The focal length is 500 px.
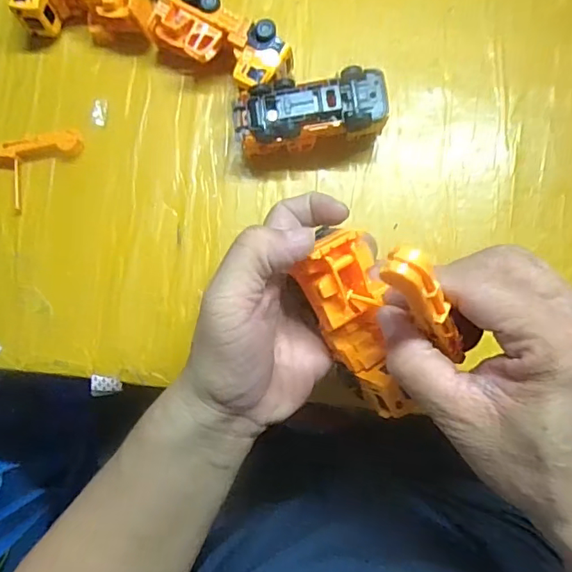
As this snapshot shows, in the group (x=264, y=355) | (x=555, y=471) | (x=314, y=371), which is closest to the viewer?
(x=555, y=471)

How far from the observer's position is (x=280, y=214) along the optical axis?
0.974 ft

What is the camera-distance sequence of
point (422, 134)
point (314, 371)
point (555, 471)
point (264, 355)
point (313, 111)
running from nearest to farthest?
point (555, 471) → point (264, 355) → point (314, 371) → point (313, 111) → point (422, 134)

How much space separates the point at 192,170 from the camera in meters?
0.382

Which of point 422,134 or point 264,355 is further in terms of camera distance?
point 422,134

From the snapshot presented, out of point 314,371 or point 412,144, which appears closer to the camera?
point 314,371

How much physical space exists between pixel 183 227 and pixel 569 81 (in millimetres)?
301

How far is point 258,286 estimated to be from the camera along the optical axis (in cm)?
23.2

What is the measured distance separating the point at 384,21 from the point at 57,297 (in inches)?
12.77

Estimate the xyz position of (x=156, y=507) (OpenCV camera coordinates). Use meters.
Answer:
(-0.072, 0.123, 0.268)

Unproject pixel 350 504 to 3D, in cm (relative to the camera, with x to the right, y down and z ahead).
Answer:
(4.8, 16.5, 37.4)

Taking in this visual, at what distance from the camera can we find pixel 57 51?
0.396m

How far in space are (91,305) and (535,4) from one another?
39.9cm

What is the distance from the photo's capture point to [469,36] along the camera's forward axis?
389 millimetres

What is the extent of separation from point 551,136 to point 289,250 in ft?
0.843

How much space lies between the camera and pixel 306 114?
34.5 cm

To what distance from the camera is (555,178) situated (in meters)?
0.378

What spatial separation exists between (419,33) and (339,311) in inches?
9.87

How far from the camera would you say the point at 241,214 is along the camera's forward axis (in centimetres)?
37.5

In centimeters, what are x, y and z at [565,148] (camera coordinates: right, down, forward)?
(20.1, -9.8, 38.0)

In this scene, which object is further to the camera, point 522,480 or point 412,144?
point 412,144

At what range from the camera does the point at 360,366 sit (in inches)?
10.85

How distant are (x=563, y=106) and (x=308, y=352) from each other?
27.0 centimetres
